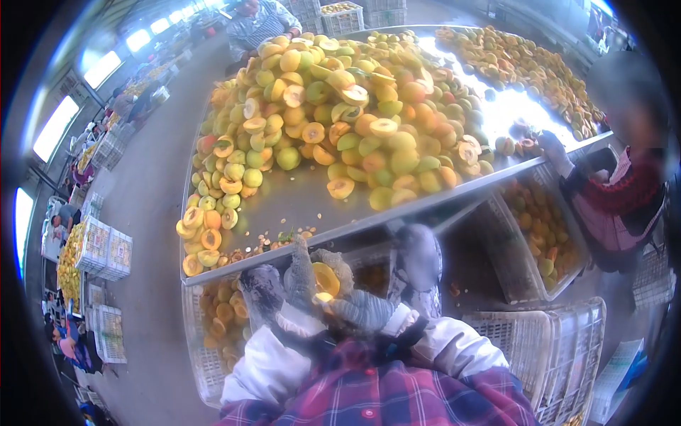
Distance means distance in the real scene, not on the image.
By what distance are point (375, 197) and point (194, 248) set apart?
1.674 ft

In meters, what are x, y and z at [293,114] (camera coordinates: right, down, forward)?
(-0.149, -0.274, 0.504)

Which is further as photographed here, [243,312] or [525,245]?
[243,312]

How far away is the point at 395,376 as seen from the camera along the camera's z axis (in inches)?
9.78

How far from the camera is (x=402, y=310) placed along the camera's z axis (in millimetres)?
323

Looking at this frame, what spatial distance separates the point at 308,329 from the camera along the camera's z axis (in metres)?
0.297

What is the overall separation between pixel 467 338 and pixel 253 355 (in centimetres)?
33.7

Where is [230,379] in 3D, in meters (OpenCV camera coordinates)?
(-0.183, 0.243, 0.227)

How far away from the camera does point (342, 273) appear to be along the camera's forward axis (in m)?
0.317

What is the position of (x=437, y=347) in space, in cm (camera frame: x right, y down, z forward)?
(13.6, 20.0, 28.1)

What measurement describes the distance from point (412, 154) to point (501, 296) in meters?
0.754

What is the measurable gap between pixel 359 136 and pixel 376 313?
398mm

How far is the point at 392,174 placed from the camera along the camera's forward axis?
0.488 m

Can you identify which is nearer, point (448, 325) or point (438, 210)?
point (448, 325)

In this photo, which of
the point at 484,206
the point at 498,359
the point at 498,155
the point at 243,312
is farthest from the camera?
the point at 484,206

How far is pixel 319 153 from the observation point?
1.726 feet

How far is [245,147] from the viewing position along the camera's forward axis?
531 mm

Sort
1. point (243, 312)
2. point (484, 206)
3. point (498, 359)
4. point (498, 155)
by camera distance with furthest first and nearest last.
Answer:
point (484, 206)
point (243, 312)
point (498, 155)
point (498, 359)

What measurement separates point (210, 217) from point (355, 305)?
0.484 metres

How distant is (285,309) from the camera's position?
304mm

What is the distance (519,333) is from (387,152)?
863 mm

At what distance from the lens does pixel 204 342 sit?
1.973ft

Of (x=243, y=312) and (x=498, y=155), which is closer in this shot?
(x=498, y=155)
